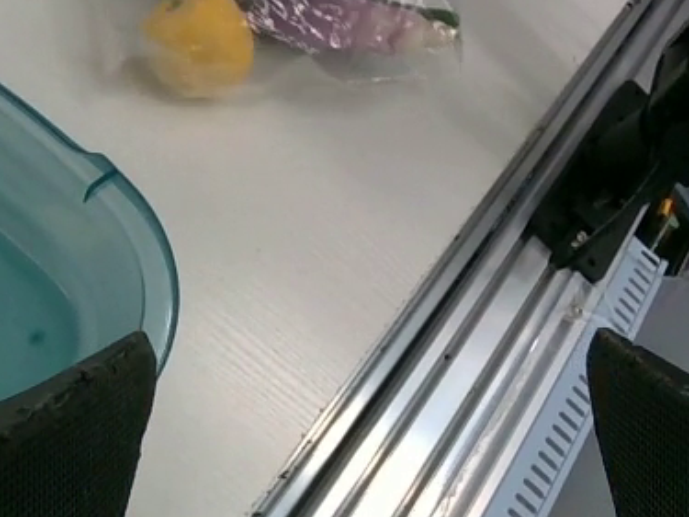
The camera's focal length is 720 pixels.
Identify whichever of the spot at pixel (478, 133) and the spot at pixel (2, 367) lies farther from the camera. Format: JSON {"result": "spot at pixel (478, 133)"}
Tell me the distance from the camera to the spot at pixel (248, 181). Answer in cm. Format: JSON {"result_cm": 44.5}
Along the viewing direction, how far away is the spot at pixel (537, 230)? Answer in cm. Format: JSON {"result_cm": 52.3}
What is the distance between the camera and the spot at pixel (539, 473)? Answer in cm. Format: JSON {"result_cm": 45.9}
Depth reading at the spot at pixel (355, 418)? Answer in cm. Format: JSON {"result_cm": 42.5}
